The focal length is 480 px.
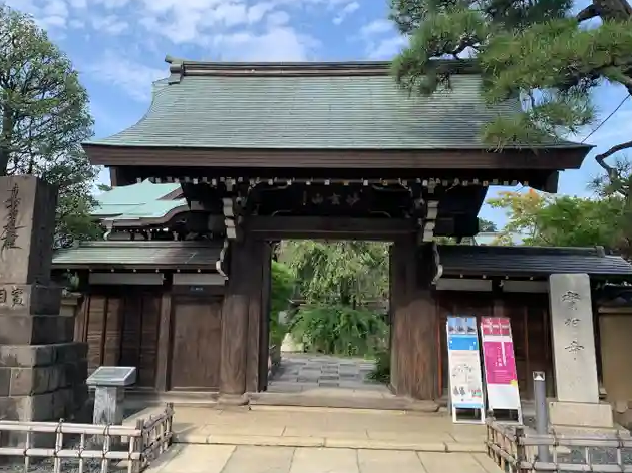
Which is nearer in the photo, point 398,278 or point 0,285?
point 0,285

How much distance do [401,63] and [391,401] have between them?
508cm

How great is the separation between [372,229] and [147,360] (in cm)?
444

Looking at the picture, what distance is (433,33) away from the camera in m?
6.18

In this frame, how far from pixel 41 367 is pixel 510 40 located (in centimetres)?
642

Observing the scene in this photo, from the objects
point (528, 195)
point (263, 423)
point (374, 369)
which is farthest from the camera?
point (528, 195)

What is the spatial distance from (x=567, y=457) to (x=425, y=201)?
3.67m

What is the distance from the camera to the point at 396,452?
567 centimetres

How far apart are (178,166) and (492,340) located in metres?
5.38

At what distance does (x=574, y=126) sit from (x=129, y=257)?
273 inches

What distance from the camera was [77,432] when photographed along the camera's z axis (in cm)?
455

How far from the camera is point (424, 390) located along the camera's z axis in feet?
25.1

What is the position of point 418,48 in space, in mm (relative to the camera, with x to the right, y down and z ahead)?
(1382, -2533, 6490)

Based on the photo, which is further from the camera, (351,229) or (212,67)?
(212,67)

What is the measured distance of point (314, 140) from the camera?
7.30m

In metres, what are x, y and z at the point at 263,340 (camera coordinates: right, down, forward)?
(-0.88, 1.73, 8.09)

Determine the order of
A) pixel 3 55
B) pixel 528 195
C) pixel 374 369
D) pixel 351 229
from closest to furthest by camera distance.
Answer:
pixel 351 229
pixel 3 55
pixel 374 369
pixel 528 195

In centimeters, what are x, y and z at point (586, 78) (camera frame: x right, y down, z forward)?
(324, -189, 583)

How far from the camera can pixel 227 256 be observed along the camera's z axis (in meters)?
7.95

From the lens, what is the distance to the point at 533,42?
524 centimetres

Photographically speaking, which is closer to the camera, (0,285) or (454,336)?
(0,285)

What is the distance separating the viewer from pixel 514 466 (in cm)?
476

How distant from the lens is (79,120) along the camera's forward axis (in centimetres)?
1047
